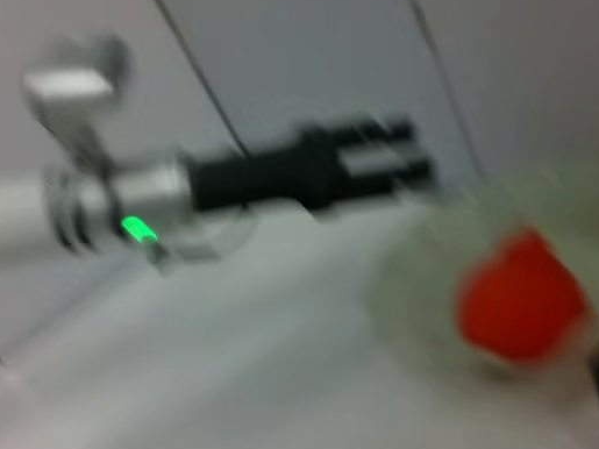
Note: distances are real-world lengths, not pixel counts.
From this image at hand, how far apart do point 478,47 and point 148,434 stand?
0.403 m

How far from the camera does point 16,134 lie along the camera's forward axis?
75.9 centimetres

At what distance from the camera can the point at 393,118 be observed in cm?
67.4

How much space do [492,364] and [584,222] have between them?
0.446 feet

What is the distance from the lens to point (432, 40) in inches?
22.70

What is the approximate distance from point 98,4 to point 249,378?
1.544 ft

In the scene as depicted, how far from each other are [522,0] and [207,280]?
0.418 m

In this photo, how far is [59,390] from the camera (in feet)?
2.274

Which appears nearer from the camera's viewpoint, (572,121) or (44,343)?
(572,121)

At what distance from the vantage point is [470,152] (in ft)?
2.067

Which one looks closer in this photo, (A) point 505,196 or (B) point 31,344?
(A) point 505,196

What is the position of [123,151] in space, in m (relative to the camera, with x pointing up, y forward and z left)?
(0.087, 0.843, 0.211)

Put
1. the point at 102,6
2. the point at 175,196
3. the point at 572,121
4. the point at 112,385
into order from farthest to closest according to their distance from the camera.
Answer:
the point at 102,6
the point at 112,385
the point at 572,121
the point at 175,196

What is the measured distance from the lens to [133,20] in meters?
0.821

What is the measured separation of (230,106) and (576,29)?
0.490m

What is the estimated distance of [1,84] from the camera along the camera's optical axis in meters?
0.740

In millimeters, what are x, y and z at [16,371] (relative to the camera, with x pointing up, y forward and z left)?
(-161, 768, 308)

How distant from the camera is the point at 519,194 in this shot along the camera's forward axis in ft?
1.794

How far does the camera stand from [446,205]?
56.5 cm

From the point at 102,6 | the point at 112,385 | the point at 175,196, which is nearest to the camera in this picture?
the point at 175,196

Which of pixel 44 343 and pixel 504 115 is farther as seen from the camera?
pixel 44 343

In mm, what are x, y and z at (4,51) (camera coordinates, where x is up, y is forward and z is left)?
(180, 736, 308)
